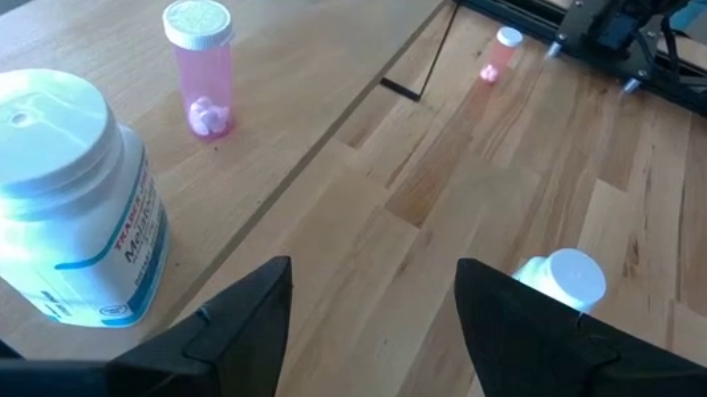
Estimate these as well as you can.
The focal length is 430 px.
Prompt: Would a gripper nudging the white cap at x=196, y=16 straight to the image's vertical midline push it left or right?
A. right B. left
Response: A

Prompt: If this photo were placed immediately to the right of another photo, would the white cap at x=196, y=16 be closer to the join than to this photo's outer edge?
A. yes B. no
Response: A

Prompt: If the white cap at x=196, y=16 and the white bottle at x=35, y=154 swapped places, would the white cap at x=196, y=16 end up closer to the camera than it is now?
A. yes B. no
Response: A

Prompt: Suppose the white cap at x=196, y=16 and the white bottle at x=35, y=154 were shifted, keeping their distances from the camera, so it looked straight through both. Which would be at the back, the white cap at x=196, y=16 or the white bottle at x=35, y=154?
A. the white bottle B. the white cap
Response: B

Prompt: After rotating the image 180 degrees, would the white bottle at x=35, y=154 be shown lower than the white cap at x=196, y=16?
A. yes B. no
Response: B

